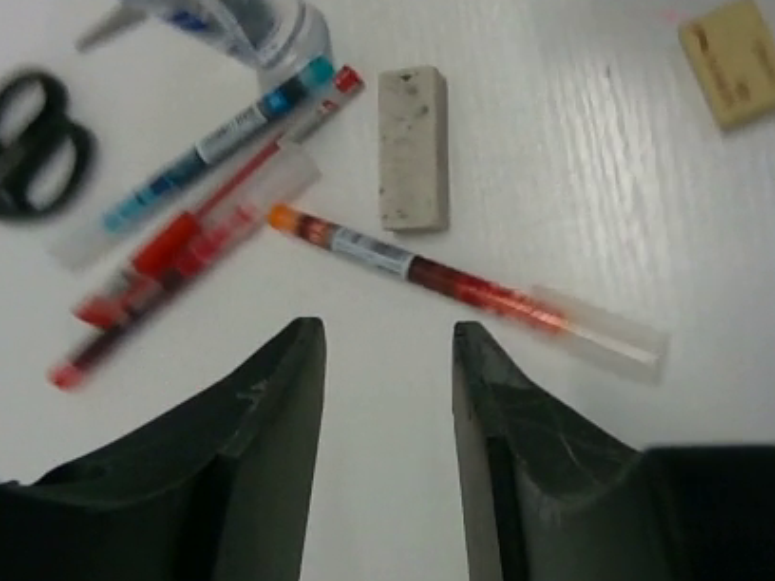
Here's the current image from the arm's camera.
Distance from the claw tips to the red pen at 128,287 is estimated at 17.6 centimeters.
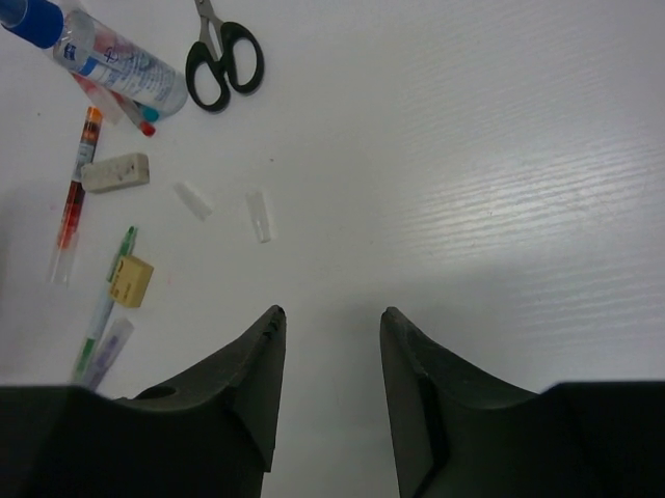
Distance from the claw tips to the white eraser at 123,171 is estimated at 22.1 centimeters.
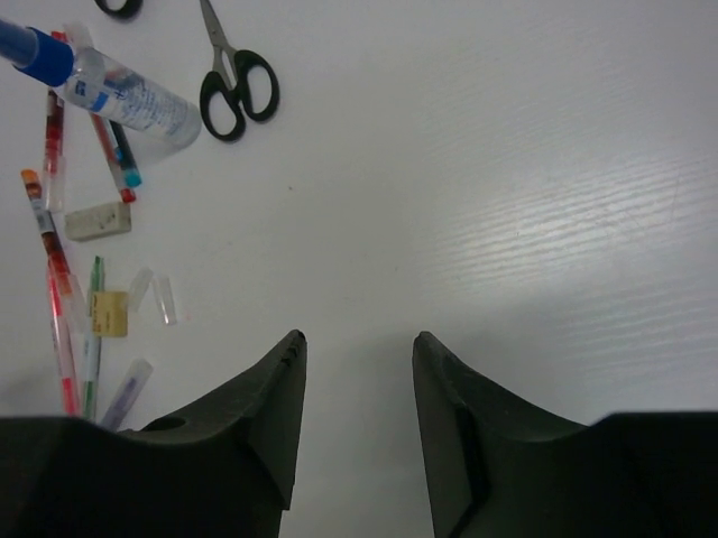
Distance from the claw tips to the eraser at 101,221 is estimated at 25.4 centimeters.
